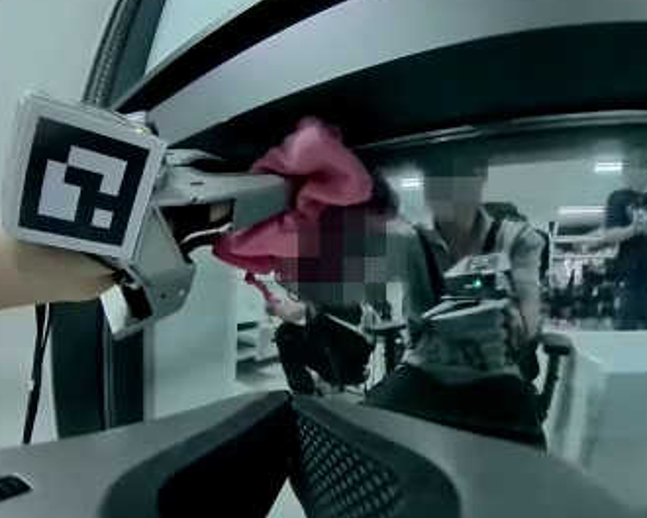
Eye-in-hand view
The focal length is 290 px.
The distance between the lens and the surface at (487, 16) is 10 centimetres.
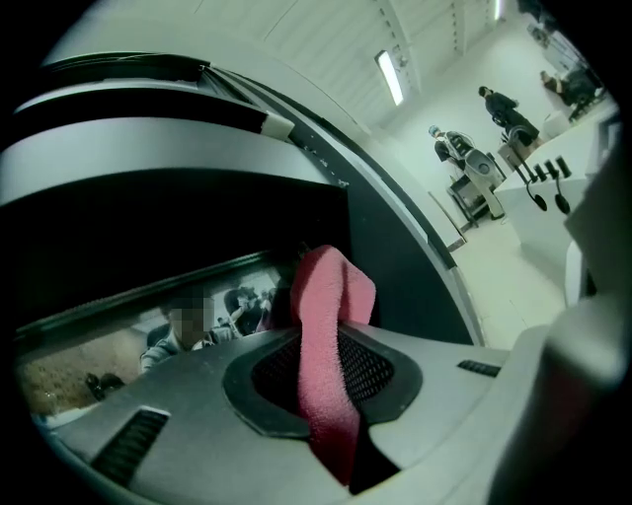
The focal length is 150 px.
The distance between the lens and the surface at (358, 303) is 12 centimetres.
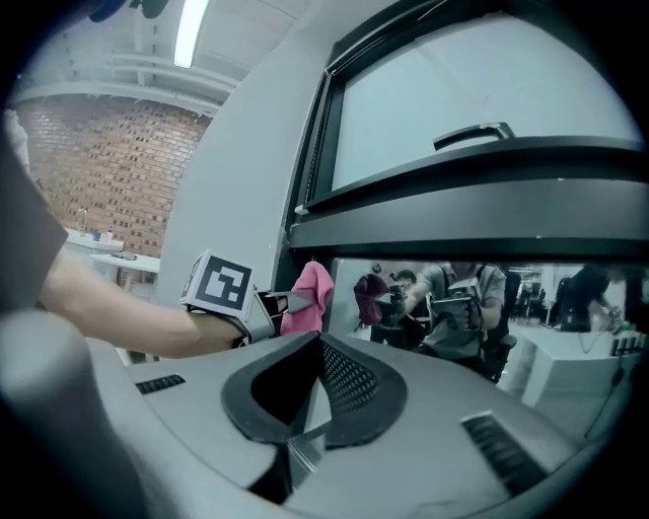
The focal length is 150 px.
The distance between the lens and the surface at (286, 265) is 38 centimetres.
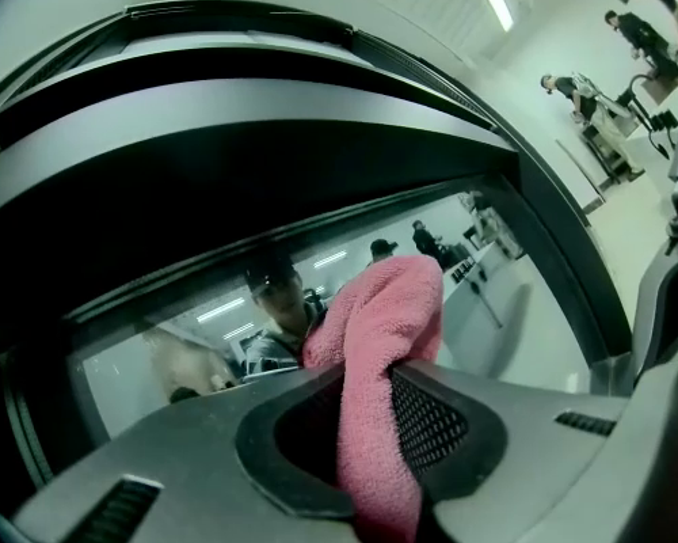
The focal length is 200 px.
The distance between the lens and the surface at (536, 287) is 135 centimetres.
